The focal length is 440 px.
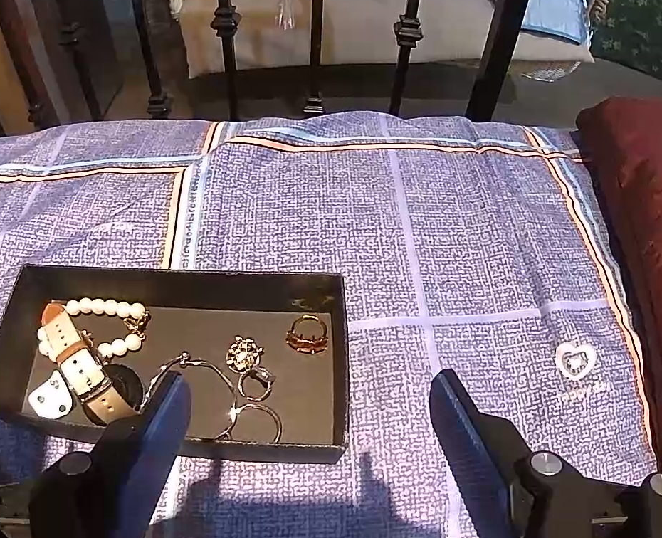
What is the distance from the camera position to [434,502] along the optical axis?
206 millimetres

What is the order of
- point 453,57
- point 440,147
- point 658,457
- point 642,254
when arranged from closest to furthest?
point 658,457 → point 642,254 → point 440,147 → point 453,57

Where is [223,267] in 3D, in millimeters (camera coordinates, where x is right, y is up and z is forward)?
(-71, 1, 286)

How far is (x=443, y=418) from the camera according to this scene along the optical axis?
0.329 ft

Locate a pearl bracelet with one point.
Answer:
(103,309)

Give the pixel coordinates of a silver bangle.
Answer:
(203,371)

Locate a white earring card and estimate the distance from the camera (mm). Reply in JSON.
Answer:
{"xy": [51, 396], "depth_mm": 218}

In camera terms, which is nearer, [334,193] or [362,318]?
[362,318]

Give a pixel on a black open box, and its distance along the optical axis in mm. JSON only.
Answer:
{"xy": [167, 280], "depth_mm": 238}

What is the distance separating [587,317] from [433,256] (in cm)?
12.0

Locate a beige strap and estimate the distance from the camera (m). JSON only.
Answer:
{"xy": [82, 368], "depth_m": 0.179}

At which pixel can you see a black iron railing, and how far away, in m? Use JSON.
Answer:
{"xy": [224, 16], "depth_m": 0.466}

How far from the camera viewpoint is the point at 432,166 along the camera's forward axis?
34.3cm

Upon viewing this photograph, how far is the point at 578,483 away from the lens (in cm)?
6.4

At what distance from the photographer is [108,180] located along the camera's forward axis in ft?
1.050

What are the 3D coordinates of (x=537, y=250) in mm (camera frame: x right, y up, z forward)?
(152, 13, 296)

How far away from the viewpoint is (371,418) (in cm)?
23.4

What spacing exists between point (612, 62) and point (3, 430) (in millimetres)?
2484

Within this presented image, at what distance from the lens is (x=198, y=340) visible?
0.835 ft

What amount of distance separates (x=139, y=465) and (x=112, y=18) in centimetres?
147.2

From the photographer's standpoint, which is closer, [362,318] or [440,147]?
[362,318]

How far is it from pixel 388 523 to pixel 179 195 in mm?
256

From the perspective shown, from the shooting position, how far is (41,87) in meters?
0.557
